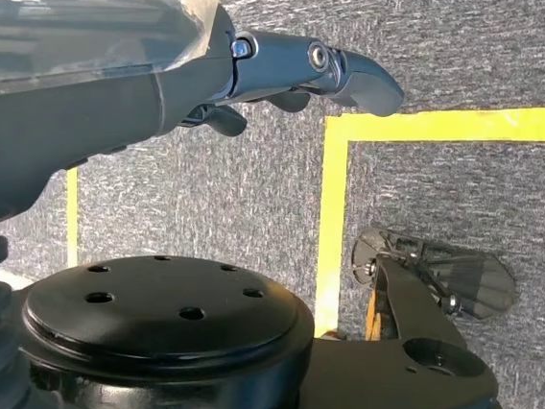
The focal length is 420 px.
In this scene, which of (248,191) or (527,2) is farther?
(248,191)

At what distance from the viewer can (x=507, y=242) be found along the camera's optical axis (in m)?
0.487

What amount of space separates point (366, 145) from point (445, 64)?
0.475 feet

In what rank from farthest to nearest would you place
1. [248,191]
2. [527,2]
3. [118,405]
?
[248,191], [527,2], [118,405]

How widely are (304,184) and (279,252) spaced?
0.115m

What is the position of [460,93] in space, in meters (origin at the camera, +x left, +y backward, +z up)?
(-0.238, -0.509, 0.141)

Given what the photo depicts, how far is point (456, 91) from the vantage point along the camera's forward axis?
510mm

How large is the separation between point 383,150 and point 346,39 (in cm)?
16.8

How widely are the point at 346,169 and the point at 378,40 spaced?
18.2 cm

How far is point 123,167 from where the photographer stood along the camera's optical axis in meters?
0.828

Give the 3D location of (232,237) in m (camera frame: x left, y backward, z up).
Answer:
(0.065, -0.700, -0.055)

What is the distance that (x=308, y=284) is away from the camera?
2.072 ft

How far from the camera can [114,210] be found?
2.778ft

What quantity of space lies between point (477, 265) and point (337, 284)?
19.7 centimetres

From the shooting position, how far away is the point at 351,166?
1.926 ft

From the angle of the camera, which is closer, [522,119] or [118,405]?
[118,405]

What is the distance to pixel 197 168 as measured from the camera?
73.4cm

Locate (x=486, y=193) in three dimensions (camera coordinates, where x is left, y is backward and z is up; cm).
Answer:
(-26.7, -49.7, 1.4)

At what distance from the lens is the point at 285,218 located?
25.45 inches

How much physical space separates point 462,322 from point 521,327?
0.067m

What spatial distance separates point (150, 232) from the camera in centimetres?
79.9

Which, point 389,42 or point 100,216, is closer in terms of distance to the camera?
point 389,42

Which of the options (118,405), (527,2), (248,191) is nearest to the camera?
(118,405)
